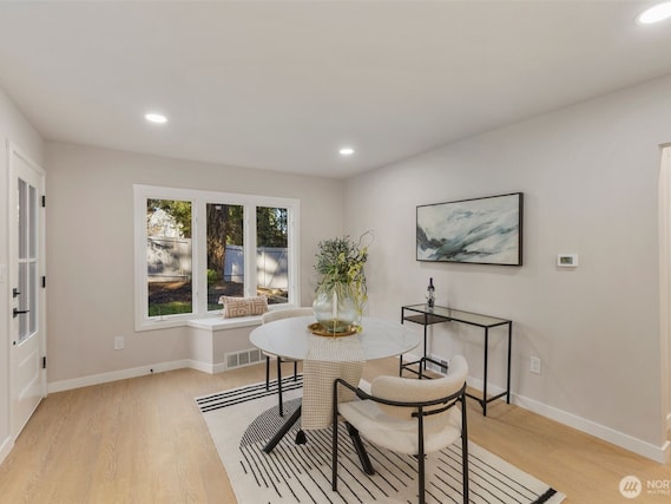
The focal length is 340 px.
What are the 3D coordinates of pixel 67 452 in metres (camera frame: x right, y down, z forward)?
(-1.79, 1.34, 2.36)

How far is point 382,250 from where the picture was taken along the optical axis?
14.5 feet

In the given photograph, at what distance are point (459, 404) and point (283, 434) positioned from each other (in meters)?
1.32

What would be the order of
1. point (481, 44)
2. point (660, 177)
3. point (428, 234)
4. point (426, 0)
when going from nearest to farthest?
point (426, 0) → point (481, 44) → point (660, 177) → point (428, 234)

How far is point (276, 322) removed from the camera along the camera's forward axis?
9.07 feet

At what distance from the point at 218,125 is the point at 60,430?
2678 mm

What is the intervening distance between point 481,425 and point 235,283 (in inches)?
127

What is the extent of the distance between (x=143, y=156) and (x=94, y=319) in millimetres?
1800

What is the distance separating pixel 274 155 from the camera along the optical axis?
3848 mm

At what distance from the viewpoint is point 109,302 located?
3683 millimetres

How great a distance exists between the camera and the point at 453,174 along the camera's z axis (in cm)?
340

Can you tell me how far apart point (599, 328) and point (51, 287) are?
4749mm

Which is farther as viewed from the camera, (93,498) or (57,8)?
(93,498)

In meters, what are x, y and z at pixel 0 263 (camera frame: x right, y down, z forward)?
(-2.12, 0.07, 2.26)

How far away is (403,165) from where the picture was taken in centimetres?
403

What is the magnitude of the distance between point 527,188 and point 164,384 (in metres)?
3.93

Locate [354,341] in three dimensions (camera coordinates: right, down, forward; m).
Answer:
(0.13, 0.59, 2.21)

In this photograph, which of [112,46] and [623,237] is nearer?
[112,46]

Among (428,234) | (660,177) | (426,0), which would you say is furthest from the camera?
(428,234)

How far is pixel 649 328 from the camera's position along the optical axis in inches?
82.5

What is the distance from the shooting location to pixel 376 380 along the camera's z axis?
1593 mm

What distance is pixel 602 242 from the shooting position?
2311 millimetres
